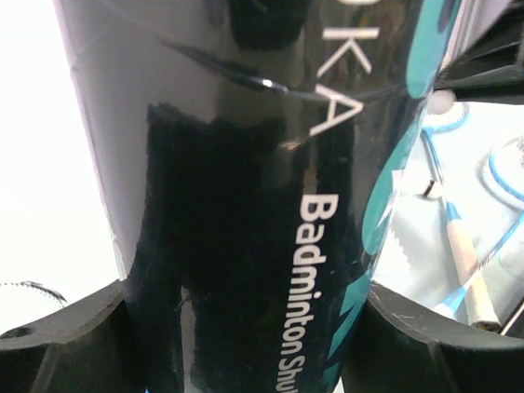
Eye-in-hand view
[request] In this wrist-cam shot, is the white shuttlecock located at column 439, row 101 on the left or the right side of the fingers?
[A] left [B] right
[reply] B
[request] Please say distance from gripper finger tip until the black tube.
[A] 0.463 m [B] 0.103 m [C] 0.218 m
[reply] B
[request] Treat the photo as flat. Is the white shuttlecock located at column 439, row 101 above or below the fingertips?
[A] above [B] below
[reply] A
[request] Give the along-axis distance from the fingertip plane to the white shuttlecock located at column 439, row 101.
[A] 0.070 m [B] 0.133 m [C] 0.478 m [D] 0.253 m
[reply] D
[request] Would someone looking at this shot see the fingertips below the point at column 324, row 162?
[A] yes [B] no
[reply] A
